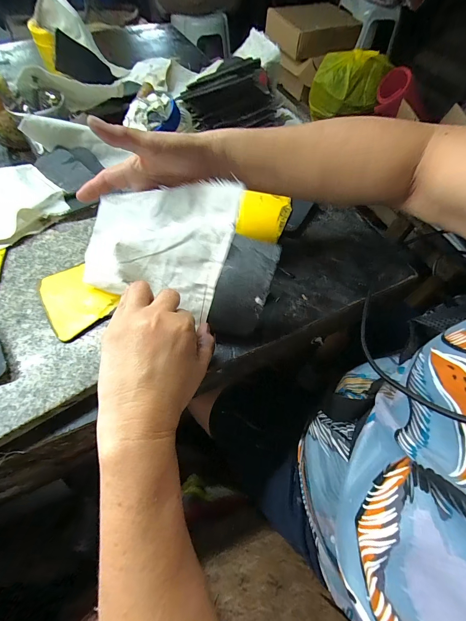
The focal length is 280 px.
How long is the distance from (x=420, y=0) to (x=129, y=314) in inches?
90.68

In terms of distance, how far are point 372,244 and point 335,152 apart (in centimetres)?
15.9

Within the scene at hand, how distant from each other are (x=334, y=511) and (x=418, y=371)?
181 millimetres

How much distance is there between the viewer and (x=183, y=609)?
0.576 feet

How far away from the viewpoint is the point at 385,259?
37.8cm

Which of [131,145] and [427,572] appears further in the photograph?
[131,145]

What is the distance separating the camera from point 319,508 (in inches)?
12.39

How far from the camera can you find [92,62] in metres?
0.585

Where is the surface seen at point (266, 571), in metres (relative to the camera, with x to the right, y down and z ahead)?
(0.050, 0.394, 0.421)

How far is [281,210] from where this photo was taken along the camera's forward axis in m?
0.401

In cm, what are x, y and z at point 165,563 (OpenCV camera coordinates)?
(-4.3, 16.2, 17.9)

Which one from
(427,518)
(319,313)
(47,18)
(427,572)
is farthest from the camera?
(47,18)

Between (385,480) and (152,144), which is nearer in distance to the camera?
(385,480)

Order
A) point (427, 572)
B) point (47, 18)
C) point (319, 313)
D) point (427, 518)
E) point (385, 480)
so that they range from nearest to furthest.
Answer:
point (427, 572), point (427, 518), point (385, 480), point (319, 313), point (47, 18)

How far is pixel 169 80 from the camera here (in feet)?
1.808

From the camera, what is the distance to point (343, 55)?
84.4 cm

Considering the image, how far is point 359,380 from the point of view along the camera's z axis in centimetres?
36.2

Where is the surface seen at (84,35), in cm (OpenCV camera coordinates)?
(-30.1, -56.0, 56.8)

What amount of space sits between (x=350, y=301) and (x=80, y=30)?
2.429 feet

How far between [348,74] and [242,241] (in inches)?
35.31

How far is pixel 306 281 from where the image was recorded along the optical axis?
1.177ft

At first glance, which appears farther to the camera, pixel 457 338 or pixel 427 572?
pixel 457 338

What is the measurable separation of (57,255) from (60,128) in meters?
0.215
